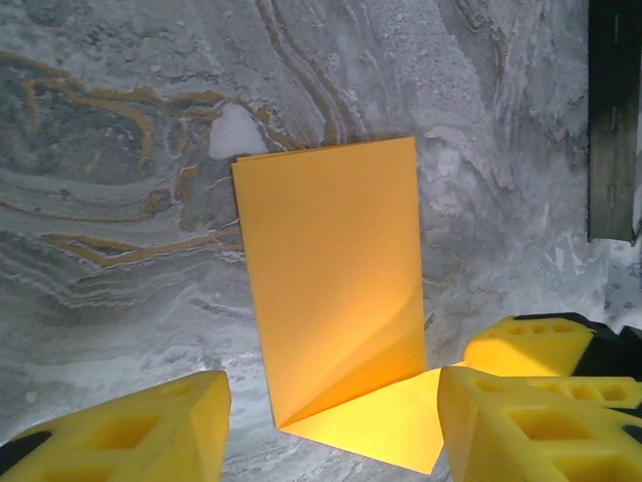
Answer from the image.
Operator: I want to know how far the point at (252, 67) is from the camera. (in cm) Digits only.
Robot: 12.7
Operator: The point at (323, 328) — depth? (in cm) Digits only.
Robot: 16.3
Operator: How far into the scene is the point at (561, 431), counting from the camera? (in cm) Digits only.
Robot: 6.9
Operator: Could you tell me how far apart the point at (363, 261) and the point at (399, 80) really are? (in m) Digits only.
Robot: 0.084
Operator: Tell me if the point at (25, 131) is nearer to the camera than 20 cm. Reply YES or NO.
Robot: YES
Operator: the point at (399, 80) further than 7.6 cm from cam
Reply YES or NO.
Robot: YES
